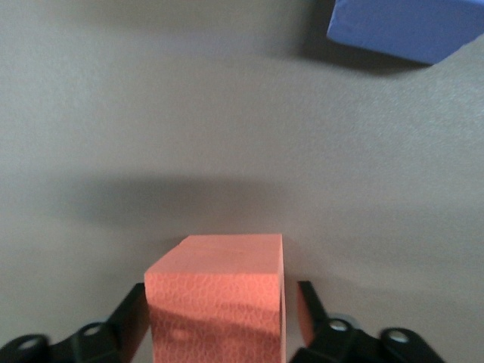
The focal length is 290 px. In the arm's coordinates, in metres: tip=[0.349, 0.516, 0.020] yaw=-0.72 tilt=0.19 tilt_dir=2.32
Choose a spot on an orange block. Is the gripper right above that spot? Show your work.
Orange block: pixel (216, 299)
Where the gripper would land: (224, 289)
Gap right in the image ≈ 0.008 m, ignoring height (the point only appears left of the landing spot because of the viewpoint)
Gap up in the image ≈ 0.018 m, ignoring height (the point only appears below the landing spot because of the viewpoint)
Image right, in the arm's axes = (cos(yaw), sin(yaw)) = (cos(-0.72), sin(-0.72)) = (0.752, -0.659)
Image up, in the arm's axes = (-sin(yaw), cos(yaw)) = (0.659, 0.752)
Move = gap right * image right + gap up * image up = 0.008 * (0.752, -0.659) + 0.018 * (0.659, 0.752) = (0.018, 0.008) m
Target = tip + move = (0.349, 0.516) + (0.018, 0.008) = (0.367, 0.524) m
Length of the move = sqrt(0.018^2 + 0.008^2) = 0.01970 m
Lined up (within 0.02 m)? 0.01970 < 0.02, so yes
